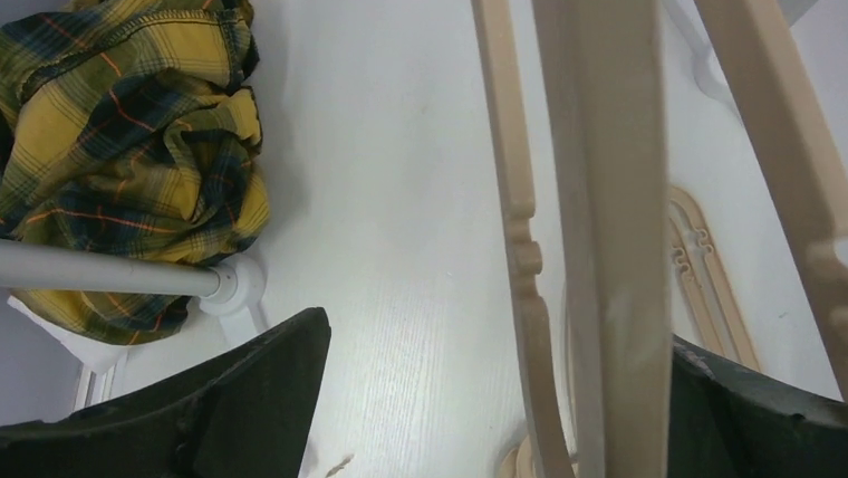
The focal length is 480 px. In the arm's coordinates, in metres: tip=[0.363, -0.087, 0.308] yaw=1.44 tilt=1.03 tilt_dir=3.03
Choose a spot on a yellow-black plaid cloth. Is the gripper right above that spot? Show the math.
Yellow-black plaid cloth: pixel (127, 125)
Going straight down, the gripper lands at: (478, 321)
Gap right in the picture: about -0.246 m
Gap up in the picture: about 0.137 m
Picture right, in the arm's axes = (cos(yaw), sin(yaw)) = (cos(1.44), sin(1.44)) = (0.130, 0.991)
Picture up, in the arm's axes = (-sin(yaw), cos(yaw)) = (-0.991, 0.130)
Move = gap right * picture right + gap up * picture up = -0.246 * (0.130, 0.991) + 0.137 * (-0.991, 0.130) = (-0.168, -0.226) m
Target = tip + move = (0.363, -0.087) + (-0.168, -0.226) = (0.195, -0.313) m
Distance to move = sqrt((-0.168)^2 + (-0.226)^2) = 0.282 m
Lined up (within 0.02 m)? 0.282 >= 0.02, so no
